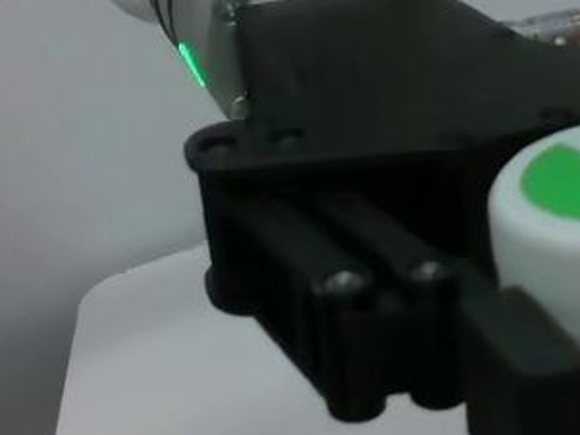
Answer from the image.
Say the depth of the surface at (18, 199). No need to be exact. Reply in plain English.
Approximately 76 centimeters.
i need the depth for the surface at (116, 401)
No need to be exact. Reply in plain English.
Depth: 61 centimeters.
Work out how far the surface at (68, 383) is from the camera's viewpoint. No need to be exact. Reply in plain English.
Roughly 65 centimeters from the viewpoint.
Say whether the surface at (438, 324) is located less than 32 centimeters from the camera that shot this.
yes
